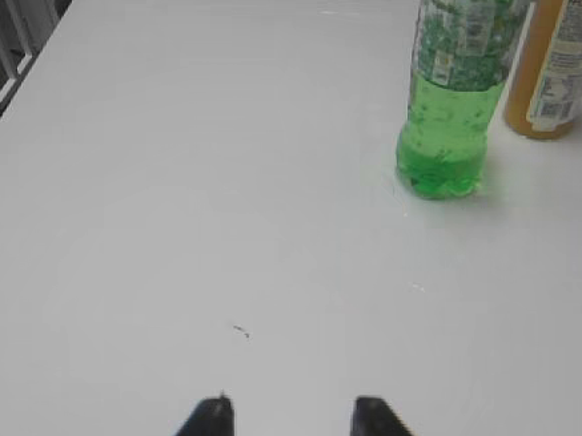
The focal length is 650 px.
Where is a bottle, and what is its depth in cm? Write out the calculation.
Pixel: (470, 12)
Edges: (411, 67), (500, 90)
Apparent size = sqrt((500 - 411)^2 + (90 - 67)^2) = 92 px
Real size ≈ 5.5 cm
Depth = focal length * real size / apparent size = 650 * 5.5 / 92 = 38.9 cm
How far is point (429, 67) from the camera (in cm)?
38.9
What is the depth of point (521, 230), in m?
0.448
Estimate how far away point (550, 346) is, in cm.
39.1
